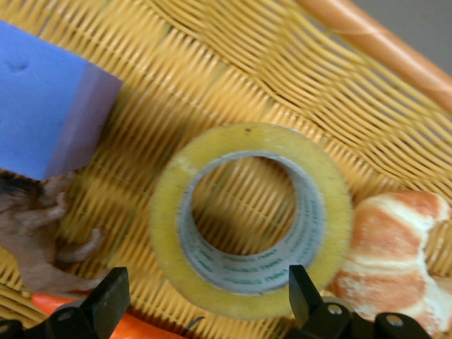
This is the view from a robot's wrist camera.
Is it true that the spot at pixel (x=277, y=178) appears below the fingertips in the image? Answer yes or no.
No.
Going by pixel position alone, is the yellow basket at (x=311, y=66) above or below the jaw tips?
Above.
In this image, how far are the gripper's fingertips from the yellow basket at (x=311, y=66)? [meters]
0.131 meters.
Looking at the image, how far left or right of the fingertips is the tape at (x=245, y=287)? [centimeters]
Right: 2.1 centimeters.
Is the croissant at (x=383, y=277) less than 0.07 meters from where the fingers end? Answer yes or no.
No.
